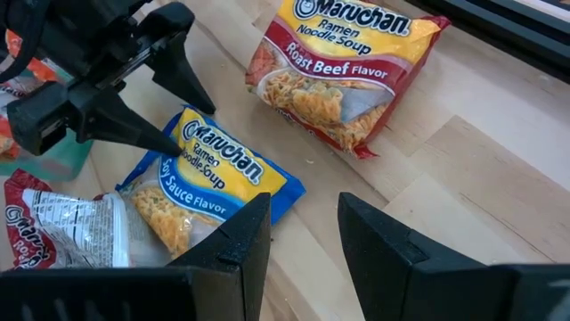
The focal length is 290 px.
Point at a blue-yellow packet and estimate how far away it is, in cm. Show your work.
Position in the image: (189, 190)
Opposite edges: (165, 243), (245, 147)
Size in pixels = √((245 − 165)² + (243 − 147)²) = 125 px
Physical size ≈ 9.4 cm
Depth = focal length × physical size ÷ size in pixels = 290 × 9.4 ÷ 125 = 21.8 cm
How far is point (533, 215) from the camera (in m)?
0.16
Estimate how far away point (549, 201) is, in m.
0.16
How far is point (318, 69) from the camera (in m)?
0.21
